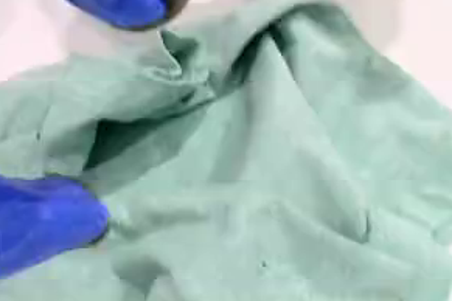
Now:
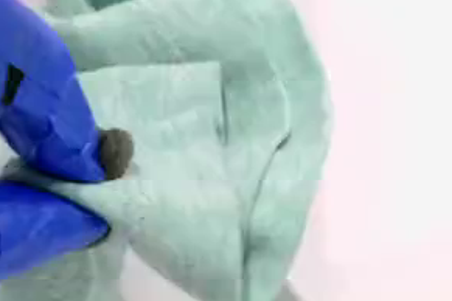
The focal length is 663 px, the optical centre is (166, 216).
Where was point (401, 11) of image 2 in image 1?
out of view
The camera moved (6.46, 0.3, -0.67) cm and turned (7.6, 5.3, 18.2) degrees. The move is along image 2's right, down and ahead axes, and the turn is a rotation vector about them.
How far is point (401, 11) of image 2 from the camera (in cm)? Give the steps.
In image 1: out of view, so can't triangulate
Estimated depth ≈ 24.3 cm
